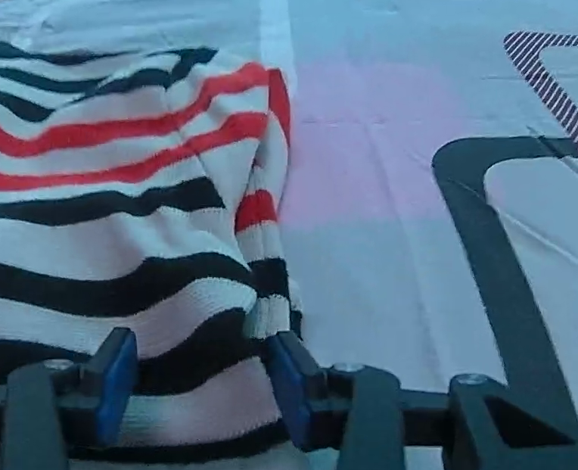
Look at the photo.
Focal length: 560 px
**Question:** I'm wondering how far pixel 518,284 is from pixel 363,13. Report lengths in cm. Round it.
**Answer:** Roughly 32 centimetres in a straight line.

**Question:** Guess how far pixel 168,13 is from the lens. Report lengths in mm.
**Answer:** Close to 480 millimetres.

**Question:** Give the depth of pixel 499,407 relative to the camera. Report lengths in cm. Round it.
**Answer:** It's roughly 9 centimetres from the lens.

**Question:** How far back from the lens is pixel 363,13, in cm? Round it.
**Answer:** About 47 centimetres.

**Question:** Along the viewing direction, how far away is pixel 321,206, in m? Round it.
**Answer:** Close to 0.28 metres.

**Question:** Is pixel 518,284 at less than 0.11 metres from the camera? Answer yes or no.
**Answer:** No

